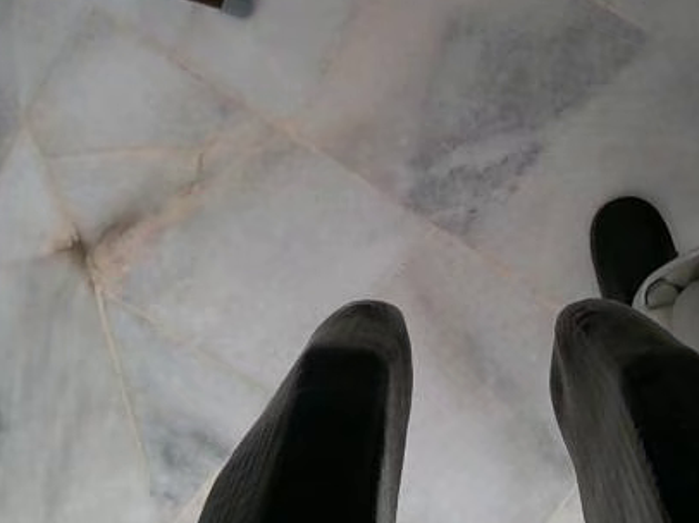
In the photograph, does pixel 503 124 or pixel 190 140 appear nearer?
pixel 503 124

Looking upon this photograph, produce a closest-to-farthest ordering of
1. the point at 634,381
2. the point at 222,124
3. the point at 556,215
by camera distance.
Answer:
the point at 634,381, the point at 556,215, the point at 222,124

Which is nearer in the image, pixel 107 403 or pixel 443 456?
pixel 443 456

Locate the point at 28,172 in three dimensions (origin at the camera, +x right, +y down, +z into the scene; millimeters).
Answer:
(-344, -95, 796)

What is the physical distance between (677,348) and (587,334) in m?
0.01

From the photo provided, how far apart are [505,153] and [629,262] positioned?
15.5 centimetres

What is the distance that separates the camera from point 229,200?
0.73m

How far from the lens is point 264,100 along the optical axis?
718mm

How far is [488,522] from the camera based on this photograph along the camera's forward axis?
66.5 centimetres

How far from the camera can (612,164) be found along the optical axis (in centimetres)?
62.9

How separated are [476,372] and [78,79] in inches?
20.40

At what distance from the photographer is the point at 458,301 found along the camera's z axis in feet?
2.19

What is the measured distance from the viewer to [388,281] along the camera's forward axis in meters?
0.69

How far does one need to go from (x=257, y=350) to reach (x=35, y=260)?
272 mm

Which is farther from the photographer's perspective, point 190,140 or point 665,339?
point 190,140

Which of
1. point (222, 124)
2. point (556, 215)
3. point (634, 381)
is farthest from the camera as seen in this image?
point (222, 124)

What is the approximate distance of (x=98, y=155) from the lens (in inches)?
30.34

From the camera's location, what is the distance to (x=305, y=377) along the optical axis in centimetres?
7.2

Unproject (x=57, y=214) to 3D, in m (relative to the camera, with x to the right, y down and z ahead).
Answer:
(-0.311, -0.050, 0.787)

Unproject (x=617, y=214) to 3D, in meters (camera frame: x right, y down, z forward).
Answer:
(0.249, -0.044, 0.623)

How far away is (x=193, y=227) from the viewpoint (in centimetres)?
74.2

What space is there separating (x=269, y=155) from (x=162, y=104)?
0.13 m

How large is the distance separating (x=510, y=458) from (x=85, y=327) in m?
0.47
